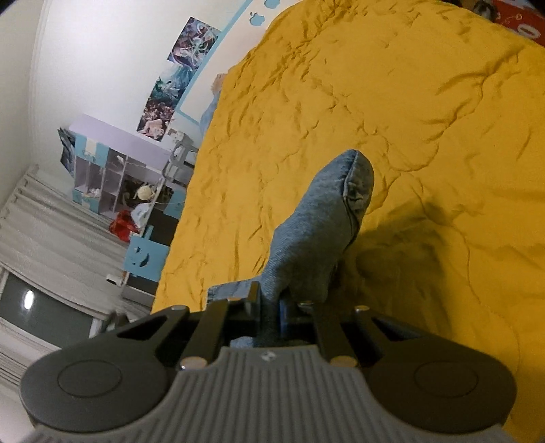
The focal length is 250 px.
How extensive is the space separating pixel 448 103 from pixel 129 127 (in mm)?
2697

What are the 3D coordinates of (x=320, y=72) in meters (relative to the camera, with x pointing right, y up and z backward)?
(0.161, 0.499, -0.687)

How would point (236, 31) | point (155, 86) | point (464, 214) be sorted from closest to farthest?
point (464, 214), point (236, 31), point (155, 86)

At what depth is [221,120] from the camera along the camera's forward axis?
1.35m

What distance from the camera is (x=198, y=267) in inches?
35.72

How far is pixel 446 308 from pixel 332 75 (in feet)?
2.14

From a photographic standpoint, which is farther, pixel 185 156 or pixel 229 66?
pixel 185 156

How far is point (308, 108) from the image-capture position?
0.65 metres

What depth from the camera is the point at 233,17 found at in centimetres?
128.9

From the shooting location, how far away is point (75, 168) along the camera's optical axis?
237.1cm

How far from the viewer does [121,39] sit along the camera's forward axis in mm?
1368

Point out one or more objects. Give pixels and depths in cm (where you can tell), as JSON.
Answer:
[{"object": "pants", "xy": [316, 232]}, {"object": "cubby shelf", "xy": [112, 171], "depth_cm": 248.4}, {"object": "bedcover", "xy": [409, 119], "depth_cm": 32.3}]

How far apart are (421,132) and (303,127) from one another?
1.262 feet

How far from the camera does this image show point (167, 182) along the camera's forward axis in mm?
2236

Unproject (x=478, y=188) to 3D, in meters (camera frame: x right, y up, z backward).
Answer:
(0.224, 0.045, -0.203)

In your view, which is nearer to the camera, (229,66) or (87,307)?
(229,66)

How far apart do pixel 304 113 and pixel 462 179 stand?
1.737ft

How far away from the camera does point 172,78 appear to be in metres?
1.73
